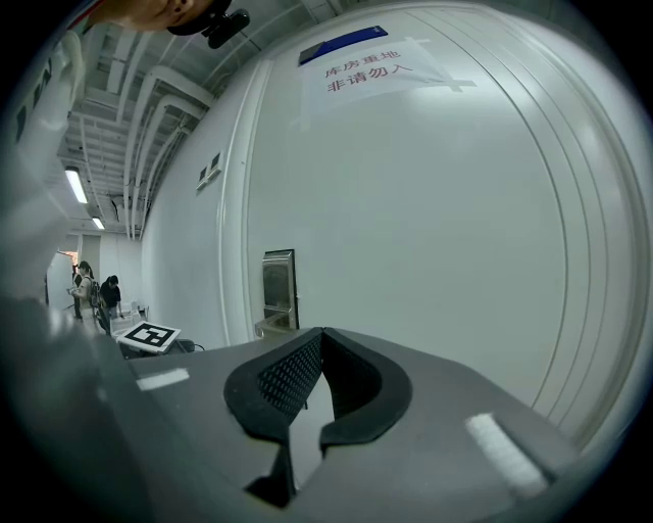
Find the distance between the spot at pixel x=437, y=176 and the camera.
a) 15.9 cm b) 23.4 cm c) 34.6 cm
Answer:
a
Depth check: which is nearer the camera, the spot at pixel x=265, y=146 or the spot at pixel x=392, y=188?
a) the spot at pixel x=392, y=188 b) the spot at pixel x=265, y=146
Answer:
a
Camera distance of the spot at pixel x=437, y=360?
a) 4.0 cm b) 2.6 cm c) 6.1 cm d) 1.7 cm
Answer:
c
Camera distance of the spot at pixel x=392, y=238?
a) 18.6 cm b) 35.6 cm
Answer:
a
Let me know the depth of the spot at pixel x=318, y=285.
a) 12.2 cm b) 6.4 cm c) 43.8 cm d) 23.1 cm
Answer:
d
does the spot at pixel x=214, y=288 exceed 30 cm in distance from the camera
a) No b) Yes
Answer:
b
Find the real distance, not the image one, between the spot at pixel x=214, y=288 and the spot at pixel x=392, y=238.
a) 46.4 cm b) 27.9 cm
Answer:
a
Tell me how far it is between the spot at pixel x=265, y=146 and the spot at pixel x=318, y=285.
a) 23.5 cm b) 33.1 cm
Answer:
b
